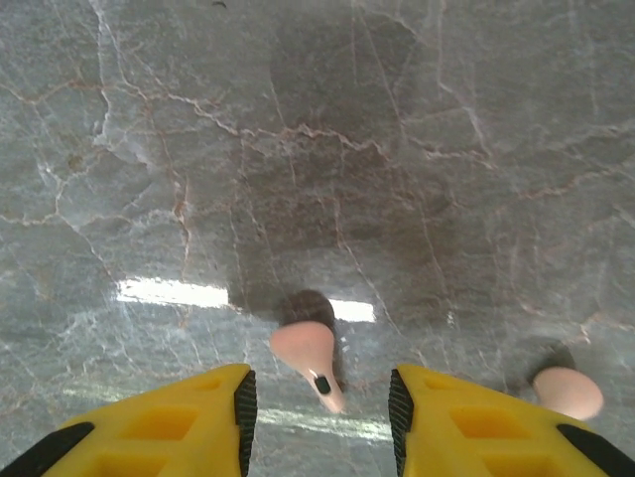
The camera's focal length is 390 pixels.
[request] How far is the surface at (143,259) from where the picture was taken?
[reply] I'd say 0.102 metres.
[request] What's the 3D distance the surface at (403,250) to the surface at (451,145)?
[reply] Around 0.027 metres.
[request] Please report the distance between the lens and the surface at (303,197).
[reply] Estimated at 0.093 metres.
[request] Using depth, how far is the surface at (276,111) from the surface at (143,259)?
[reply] Roughly 0.052 metres in a straight line.
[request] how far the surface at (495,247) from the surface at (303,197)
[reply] My estimate is 0.049 metres.
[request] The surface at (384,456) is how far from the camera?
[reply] About 0.125 metres from the camera.
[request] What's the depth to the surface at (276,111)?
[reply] Roughly 0.085 metres from the viewpoint.
